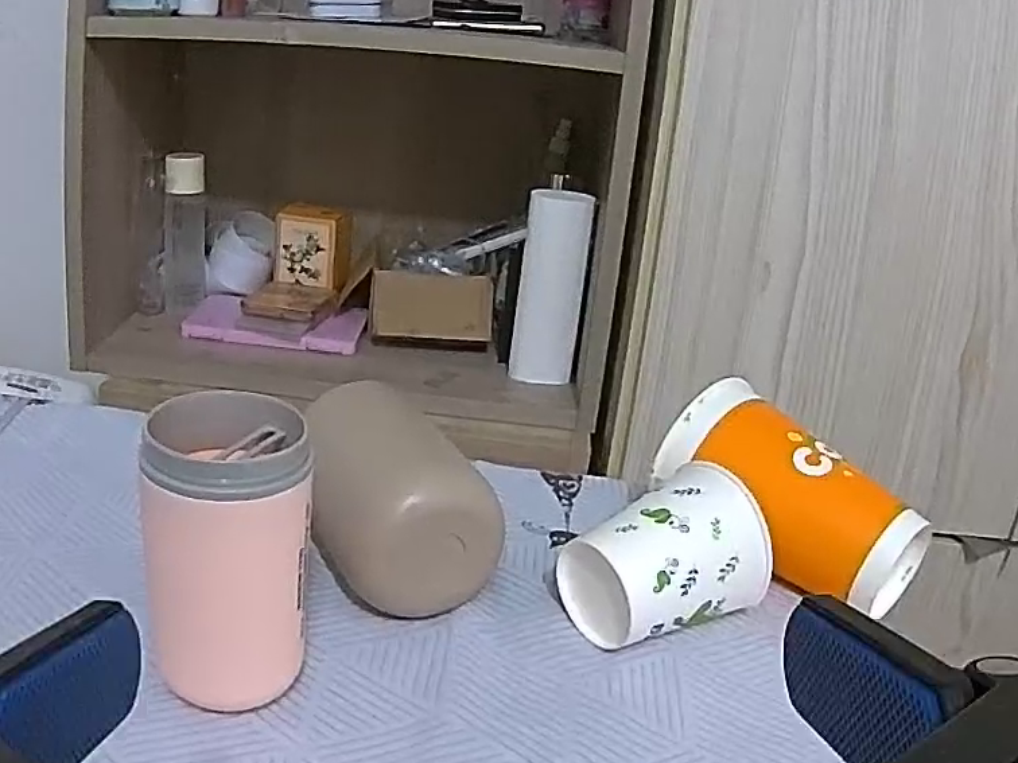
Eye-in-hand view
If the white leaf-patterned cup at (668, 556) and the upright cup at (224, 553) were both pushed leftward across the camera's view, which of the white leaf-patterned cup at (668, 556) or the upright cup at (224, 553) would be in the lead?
The upright cup
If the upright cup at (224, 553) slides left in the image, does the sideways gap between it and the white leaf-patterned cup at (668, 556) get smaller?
No
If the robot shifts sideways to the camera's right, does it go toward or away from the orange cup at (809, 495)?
Toward
